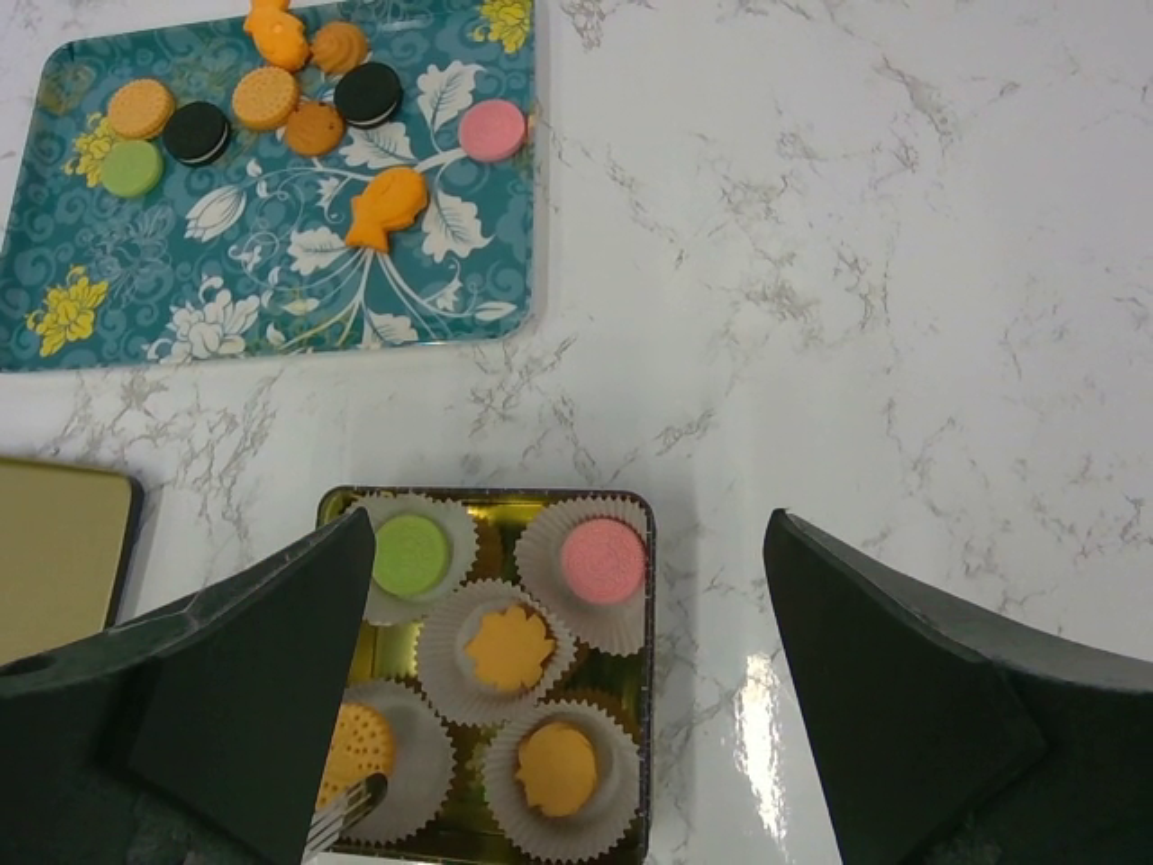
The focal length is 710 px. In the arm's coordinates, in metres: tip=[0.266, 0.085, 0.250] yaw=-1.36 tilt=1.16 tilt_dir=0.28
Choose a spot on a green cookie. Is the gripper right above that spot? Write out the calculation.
Green cookie: pixel (409, 563)
Going straight down, the gripper lands at: (637, 592)
Offset right in the image ≈ -0.126 m
Offset up in the image ≈ 0.020 m
Image right, in the arm's axes = (cos(yaw), sin(yaw)) = (cos(-1.36), sin(-1.36)) = (0.209, -0.978)
Image up, in the arm's axes = (-sin(yaw), cos(yaw)) = (0.978, 0.209)
Move = offset right × image right + offset up × image up = -0.126 × (0.209, -0.978) + 0.020 × (0.978, 0.209) = (-0.007, 0.127) m
Goal = tip + move = (0.266, 0.085) + (-0.007, 0.127) = (0.259, 0.212) m
Length of the move = √((-0.007)² + 0.127²) = 0.127 m
Lined up (within 0.02 m)? 0.127 ≥ 0.02, so no
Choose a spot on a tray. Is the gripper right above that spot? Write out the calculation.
Tray: pixel (229, 262)
Going straight down, the gripper lands at: (637, 592)
Offset right in the image ≈ -0.265 m
Offset up in the image ≈ 0.220 m
Image right, in the arm's axes = (cos(yaw), sin(yaw)) = (cos(-1.36), sin(-1.36)) = (0.209, -0.978)
Image up, in the arm's axes = (-sin(yaw), cos(yaw)) = (0.978, 0.209)
Move = offset right × image right + offset up × image up = -0.265 × (0.209, -0.978) + 0.220 × (0.978, 0.209) = (0.160, 0.305) m
Goal = tip + move = (0.266, 0.085) + (0.160, 0.305) = (0.426, 0.390) m
Length of the move = √(0.160² + 0.305²) = 0.344 m
Lined up (within 0.02 m)? 0.344 ≥ 0.02, so no
